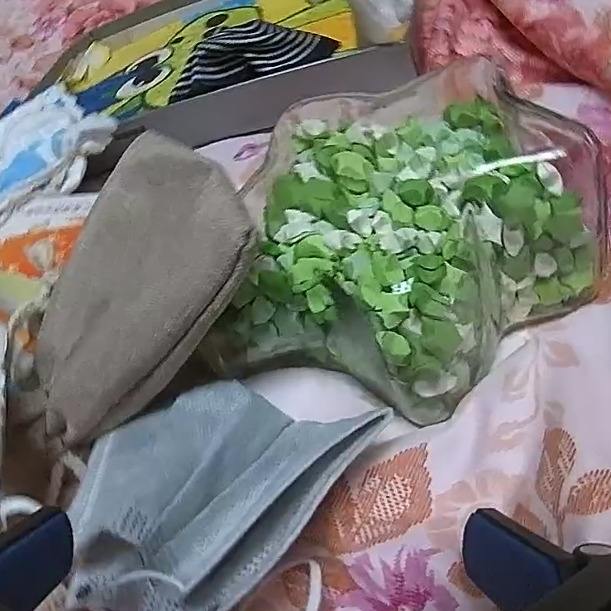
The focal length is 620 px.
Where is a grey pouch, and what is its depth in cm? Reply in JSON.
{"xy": [166, 244], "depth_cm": 20.2}
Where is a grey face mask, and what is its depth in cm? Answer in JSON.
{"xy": [193, 498], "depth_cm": 18.4}
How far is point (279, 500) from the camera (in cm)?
17.6
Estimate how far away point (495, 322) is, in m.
0.201
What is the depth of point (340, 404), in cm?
22.7
